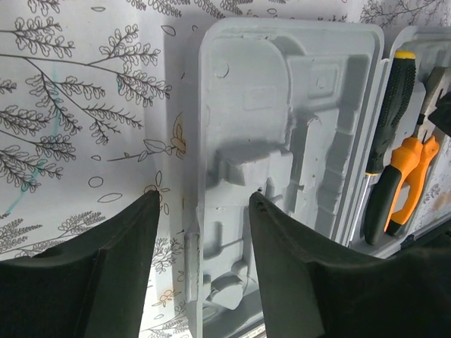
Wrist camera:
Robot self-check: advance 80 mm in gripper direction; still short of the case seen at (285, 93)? No
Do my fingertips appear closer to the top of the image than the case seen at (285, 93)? No
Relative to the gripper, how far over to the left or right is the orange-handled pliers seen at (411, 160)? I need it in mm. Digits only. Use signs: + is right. 164
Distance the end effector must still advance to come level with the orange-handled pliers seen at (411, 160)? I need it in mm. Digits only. 66
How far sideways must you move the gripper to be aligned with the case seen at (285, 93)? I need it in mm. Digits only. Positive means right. 45
